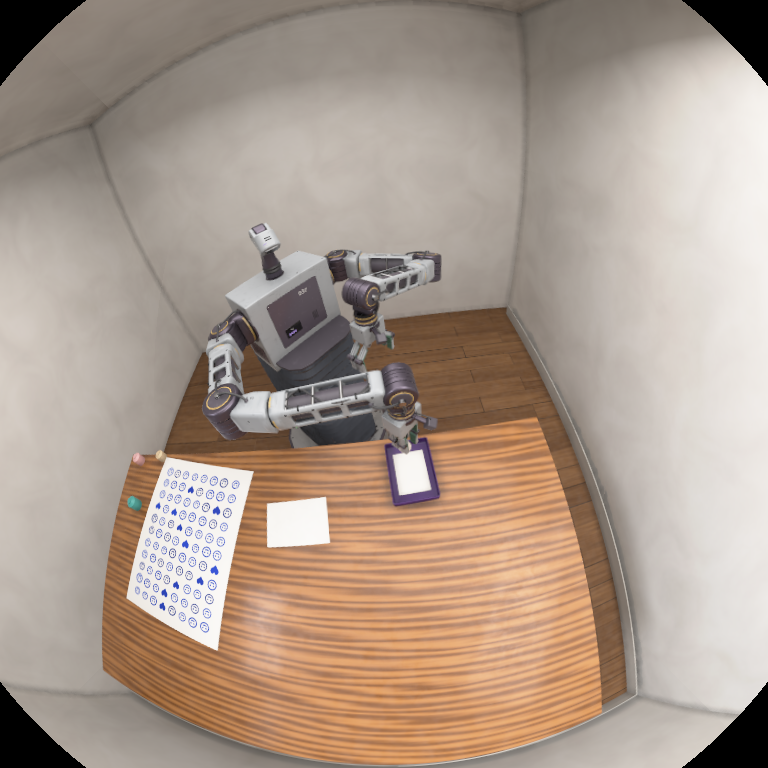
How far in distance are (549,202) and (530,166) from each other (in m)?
0.363

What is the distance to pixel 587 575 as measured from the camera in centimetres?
110.9

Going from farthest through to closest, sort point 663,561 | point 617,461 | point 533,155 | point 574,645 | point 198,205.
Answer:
point 198,205
point 533,155
point 617,461
point 663,561
point 574,645

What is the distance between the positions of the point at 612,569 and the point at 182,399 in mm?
3588

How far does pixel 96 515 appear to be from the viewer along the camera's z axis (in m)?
1.113

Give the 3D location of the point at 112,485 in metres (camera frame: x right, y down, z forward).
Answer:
(-1.901, 0.711, 1.334)

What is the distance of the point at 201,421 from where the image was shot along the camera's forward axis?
2.140 m

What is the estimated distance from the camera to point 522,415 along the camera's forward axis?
184.7 centimetres

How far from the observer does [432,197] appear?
180.5cm

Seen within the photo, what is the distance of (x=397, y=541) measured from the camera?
0.800 m

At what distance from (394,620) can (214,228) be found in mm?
2584

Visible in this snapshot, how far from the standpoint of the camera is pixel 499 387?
2.022 meters

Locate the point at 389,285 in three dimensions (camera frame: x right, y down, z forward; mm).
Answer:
(15, -263, 752)

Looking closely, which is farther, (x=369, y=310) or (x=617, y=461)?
(x=617, y=461)

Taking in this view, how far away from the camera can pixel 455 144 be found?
1486 millimetres

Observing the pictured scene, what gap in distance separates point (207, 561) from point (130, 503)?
19.86 inches

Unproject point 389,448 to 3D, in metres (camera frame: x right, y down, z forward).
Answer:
(0.019, 0.225, 1.007)

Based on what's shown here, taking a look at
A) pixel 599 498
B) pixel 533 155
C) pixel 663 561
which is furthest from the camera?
pixel 533 155

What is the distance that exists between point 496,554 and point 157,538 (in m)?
1.261

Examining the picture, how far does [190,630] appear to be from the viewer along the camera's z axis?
59.3cm

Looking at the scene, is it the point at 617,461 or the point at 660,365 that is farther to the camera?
the point at 617,461

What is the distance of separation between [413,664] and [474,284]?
2597mm
